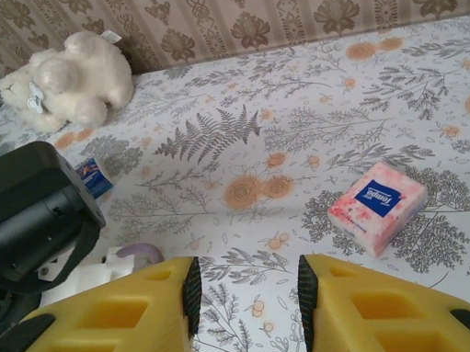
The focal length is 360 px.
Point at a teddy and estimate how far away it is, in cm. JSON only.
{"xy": [68, 85], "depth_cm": 53.3}
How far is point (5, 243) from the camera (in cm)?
19.7
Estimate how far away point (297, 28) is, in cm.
58.3
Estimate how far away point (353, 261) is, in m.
0.321
